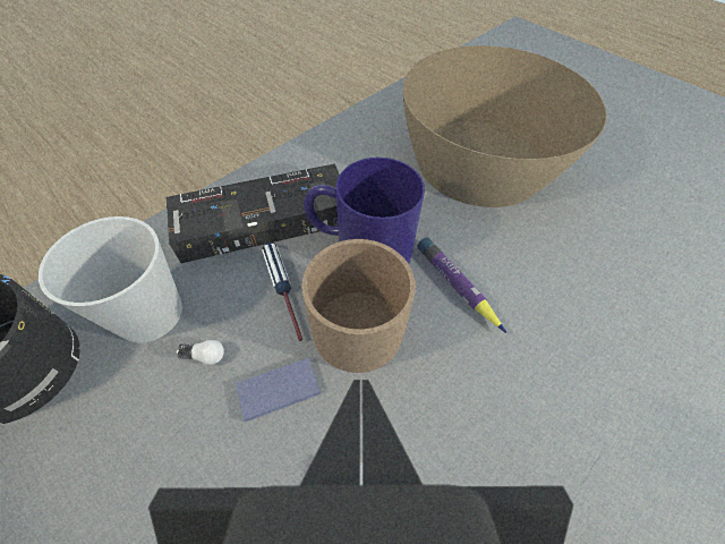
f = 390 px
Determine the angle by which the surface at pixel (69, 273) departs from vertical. ~8 degrees
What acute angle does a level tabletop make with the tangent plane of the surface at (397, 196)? ~90 degrees
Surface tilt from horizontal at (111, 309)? ~82 degrees
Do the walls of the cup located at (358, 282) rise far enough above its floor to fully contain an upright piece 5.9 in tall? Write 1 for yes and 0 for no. 0
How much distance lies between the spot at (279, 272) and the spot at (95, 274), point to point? ~6.6 in
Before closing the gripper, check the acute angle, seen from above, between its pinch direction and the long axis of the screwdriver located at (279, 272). ~68 degrees
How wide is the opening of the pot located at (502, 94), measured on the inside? ~9.2 in
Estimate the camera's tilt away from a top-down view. ~35 degrees
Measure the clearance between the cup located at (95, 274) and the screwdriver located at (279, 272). ~3.6 in
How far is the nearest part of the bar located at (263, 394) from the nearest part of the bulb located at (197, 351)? ~1.1 in
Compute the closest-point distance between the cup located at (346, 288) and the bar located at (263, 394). ~0.4 in
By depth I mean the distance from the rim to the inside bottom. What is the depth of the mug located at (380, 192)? ~3.7 in
